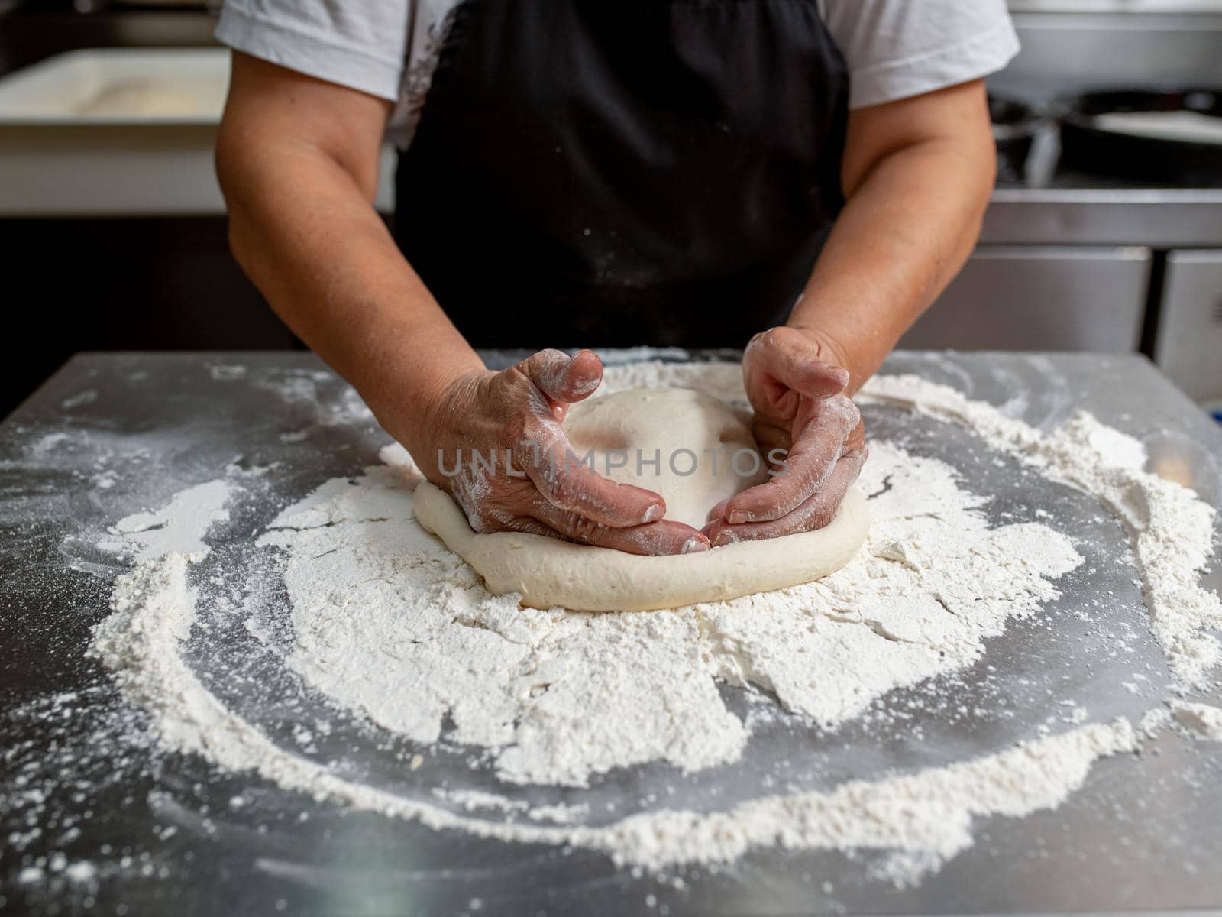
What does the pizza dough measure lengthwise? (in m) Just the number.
0.280
